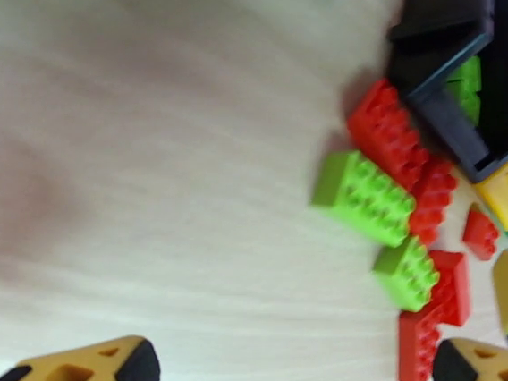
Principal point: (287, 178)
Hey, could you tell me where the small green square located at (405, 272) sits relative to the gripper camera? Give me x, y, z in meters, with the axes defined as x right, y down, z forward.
(0.070, 0.059, 0.221)
